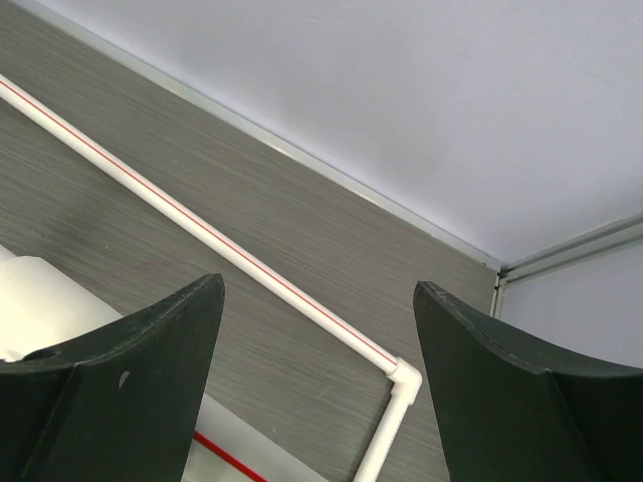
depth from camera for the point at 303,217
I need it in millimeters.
616
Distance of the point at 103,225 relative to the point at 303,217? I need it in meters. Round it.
0.28
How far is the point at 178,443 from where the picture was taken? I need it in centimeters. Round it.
11
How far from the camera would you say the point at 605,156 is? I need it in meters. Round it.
0.49
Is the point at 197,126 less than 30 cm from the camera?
nope
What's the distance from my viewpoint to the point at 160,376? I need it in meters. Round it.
0.09
